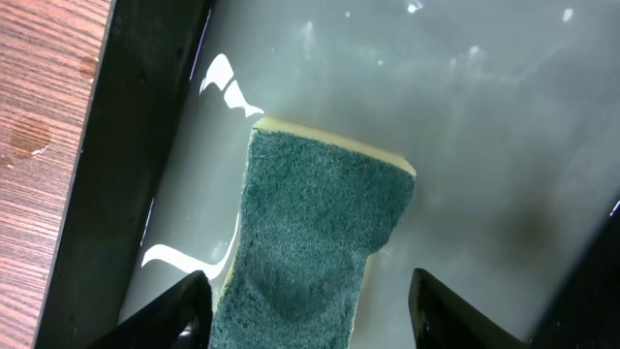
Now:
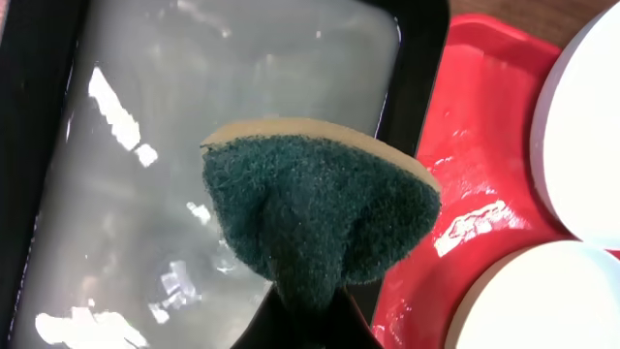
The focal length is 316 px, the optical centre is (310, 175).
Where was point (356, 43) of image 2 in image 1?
out of view
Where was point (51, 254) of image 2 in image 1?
[153, 276]
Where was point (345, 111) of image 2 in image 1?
[579, 149]
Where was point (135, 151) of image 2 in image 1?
hidden
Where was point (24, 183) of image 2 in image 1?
[131, 200]
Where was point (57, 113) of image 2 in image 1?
[175, 110]
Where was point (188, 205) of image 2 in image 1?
hidden
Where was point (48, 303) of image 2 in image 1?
hidden
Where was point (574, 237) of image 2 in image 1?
out of view
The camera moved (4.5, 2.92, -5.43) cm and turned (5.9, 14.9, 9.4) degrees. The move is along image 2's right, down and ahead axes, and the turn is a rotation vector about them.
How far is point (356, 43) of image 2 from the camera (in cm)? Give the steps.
Match in image 1: out of view, so can't triangulate
Depth ≈ 19.4 cm
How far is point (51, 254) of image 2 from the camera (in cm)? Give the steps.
Match in image 1: (153, 276)
Lens distortion: small
Corrected for the turn = (153, 276) rotated by (-5.9, -14.9, -9.4) degrees = (49, 375)
Parallax in y = 375 - 254 = 121 px
Pixels from centre = 375 - 175 = 200 px
Depth = (focal length · move down - pixels from centre · move ahead) / parallax = (316 · 2.92 - 200 · (-5.43)) / 121 = (922.72 - (-1086)) / 121 = 2008.72 / 121 = 16.6 cm
